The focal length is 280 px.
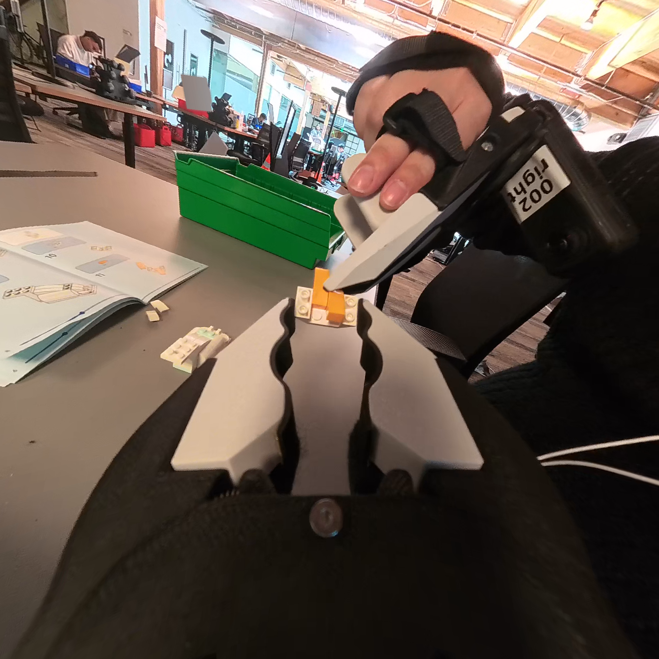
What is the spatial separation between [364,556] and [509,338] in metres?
3.410

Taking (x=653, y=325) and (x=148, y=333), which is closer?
(x=653, y=325)

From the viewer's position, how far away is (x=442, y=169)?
0.137m

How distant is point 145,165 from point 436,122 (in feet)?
15.786

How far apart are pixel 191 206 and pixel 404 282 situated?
10.321ft

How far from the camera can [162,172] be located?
372.9cm

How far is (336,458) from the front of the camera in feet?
0.691

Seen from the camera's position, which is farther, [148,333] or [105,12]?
[105,12]

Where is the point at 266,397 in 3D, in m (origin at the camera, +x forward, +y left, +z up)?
(0.079, 0.018, -0.019)

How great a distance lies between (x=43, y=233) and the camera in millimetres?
310

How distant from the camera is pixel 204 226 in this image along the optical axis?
0.505 m

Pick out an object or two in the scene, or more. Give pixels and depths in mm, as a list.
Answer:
- green bin [256, 214]: 467 mm
- orange brick [335, 309]: 135 mm
- grey table [107, 410]: 184 mm
- black chair [481, 302]: 781 mm
- small white plate [305, 302]: 139 mm
- open instruction booklet [71, 278]: 243 mm

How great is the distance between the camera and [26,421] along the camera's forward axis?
0.163m

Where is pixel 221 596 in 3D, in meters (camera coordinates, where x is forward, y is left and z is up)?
(0.041, 0.016, -0.040)

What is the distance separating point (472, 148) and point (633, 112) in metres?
7.017

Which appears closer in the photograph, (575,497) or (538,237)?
(575,497)

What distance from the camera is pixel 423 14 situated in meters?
3.954

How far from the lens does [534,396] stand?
209 mm
